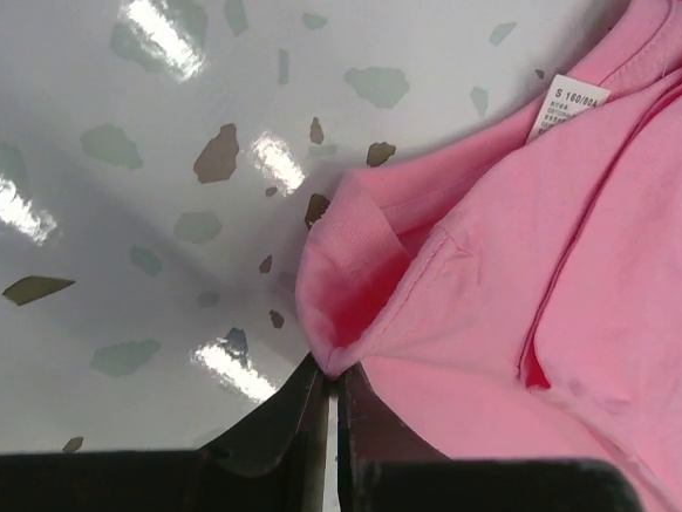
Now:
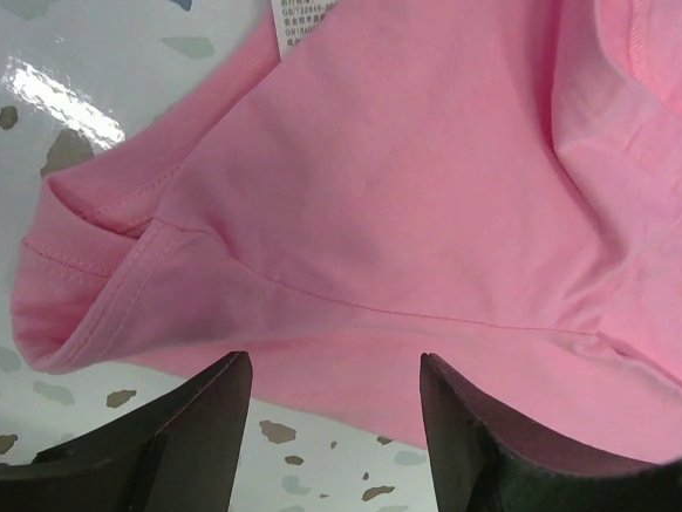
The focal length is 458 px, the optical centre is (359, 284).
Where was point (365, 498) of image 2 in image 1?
out of view
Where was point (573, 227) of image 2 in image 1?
hidden
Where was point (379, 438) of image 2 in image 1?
out of view
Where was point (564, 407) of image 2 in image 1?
out of view
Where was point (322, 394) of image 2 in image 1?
out of view
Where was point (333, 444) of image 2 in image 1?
out of view
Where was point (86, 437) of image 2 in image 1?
on the gripper
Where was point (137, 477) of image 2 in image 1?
on the gripper
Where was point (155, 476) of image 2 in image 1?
on the gripper
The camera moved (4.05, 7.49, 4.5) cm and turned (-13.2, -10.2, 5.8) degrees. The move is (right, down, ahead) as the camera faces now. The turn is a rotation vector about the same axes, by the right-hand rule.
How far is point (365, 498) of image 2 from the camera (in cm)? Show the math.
Match in image 1: out of view, so can't triangulate
Estimated depth ≈ 26.1 cm
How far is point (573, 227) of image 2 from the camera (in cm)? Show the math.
Match in image 1: hidden, so can't triangulate
Estimated depth ≈ 21.2 cm
